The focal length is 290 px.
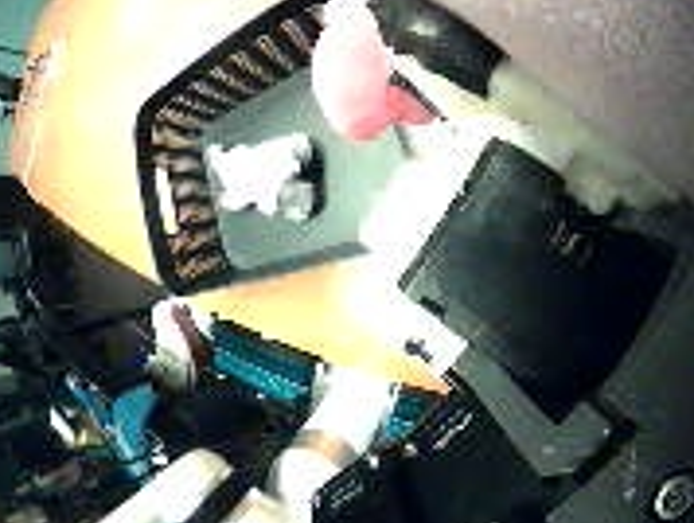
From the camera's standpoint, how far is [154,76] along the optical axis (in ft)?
1.588

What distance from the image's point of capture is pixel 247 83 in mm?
369

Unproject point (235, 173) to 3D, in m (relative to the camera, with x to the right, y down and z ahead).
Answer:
(-0.146, -0.112, 0.356)

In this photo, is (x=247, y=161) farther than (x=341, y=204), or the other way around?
(x=341, y=204)

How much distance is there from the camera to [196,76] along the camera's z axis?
0.309 meters

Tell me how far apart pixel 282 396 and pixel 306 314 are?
211 millimetres

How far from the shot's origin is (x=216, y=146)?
1.307 feet

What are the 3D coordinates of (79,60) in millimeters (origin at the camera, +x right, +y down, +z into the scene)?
(-948, -666, 613)

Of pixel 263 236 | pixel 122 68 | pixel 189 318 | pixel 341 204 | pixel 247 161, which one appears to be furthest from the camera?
pixel 189 318

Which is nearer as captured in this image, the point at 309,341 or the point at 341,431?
the point at 341,431

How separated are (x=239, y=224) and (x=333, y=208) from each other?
0.167m

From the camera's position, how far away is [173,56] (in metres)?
0.457

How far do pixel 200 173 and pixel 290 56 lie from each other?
0.250 meters

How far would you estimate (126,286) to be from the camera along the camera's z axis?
2024 mm

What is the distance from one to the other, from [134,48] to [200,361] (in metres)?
1.198

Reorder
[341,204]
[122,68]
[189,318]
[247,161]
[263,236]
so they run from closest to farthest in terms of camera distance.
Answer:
[247,161] < [341,204] < [263,236] < [122,68] < [189,318]

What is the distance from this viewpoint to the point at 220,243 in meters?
0.470

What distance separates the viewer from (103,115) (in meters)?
0.577

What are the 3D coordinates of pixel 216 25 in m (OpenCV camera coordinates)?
(-0.248, -0.444, 0.409)

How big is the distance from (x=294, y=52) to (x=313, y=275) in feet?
1.040

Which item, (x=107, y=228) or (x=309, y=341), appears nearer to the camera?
(x=309, y=341)

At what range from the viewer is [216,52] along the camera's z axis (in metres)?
0.278

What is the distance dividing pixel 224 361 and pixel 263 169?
0.446 m
